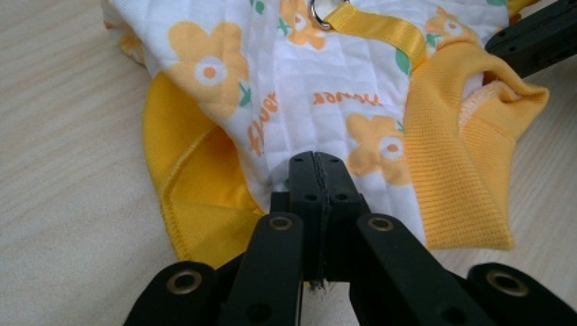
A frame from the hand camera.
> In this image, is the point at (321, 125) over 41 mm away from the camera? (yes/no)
Yes.
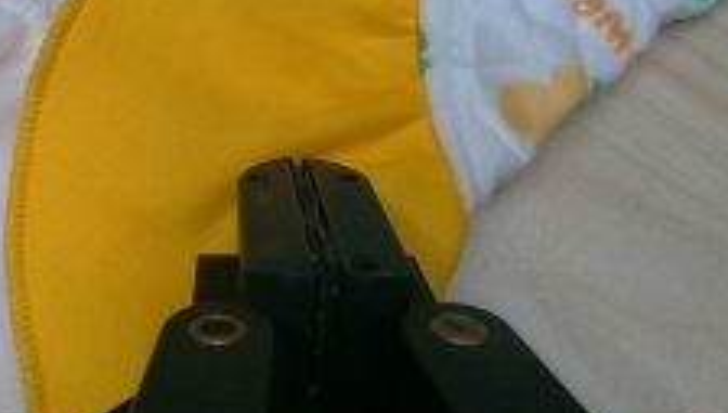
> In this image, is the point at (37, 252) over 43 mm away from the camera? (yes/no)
Yes.
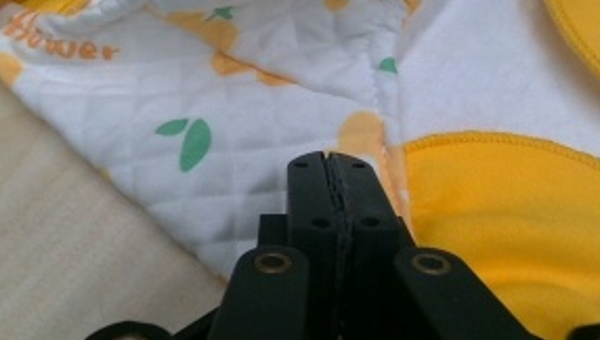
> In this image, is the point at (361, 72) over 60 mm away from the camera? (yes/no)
Yes.
